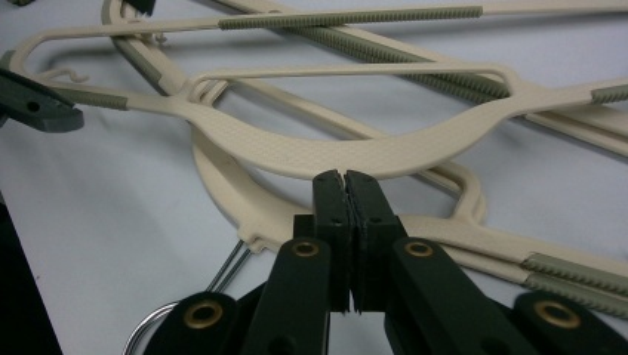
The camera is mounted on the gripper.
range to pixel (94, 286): 14.6 centimeters.
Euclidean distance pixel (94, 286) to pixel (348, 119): 14.2 centimeters.
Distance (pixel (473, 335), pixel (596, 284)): 10.8 centimeters.
